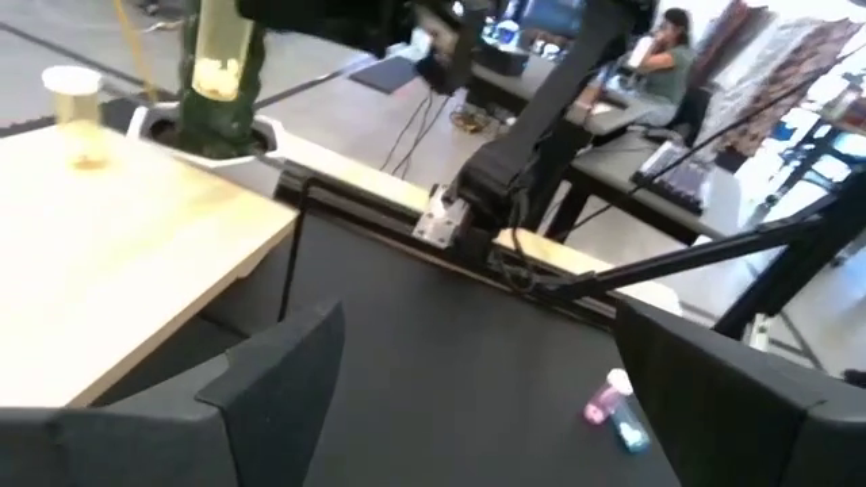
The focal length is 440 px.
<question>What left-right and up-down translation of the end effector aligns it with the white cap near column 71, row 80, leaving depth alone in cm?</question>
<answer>left by 24.3 cm; up by 6.1 cm</answer>
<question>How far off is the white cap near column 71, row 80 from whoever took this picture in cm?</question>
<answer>approx. 27.5 cm</answer>
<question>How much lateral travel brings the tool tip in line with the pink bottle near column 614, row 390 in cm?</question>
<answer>right by 16.6 cm</answer>
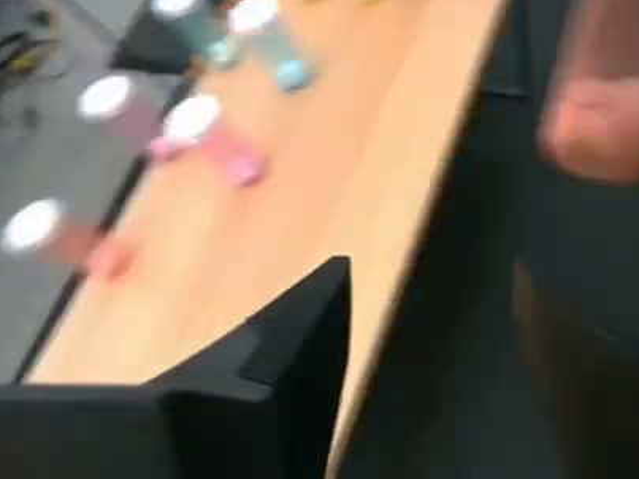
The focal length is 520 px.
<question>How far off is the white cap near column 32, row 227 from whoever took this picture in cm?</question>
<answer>approx. 26.6 cm</answer>
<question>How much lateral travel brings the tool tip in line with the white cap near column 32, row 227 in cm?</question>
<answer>left by 19.4 cm</answer>
